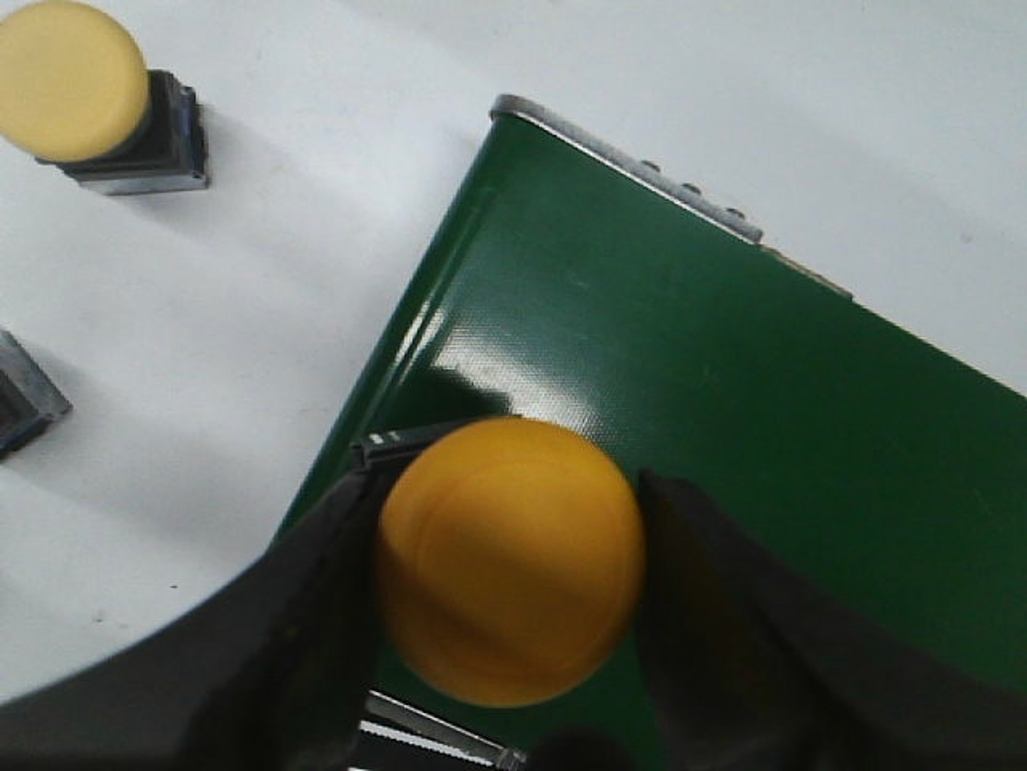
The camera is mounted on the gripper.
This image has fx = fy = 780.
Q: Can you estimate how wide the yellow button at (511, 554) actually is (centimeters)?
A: 3.7 cm
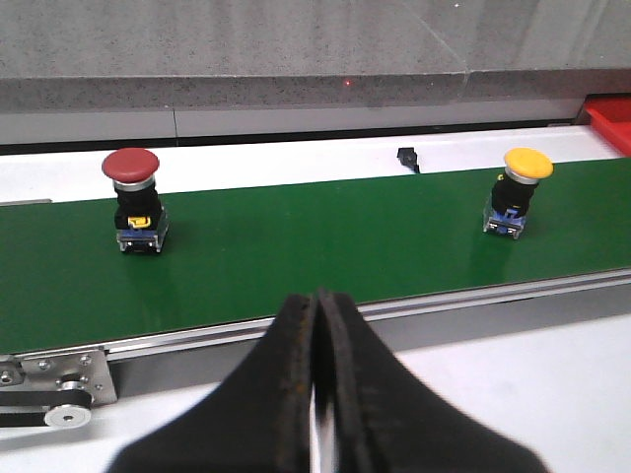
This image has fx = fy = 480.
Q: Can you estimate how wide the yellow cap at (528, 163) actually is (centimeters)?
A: 3.7 cm
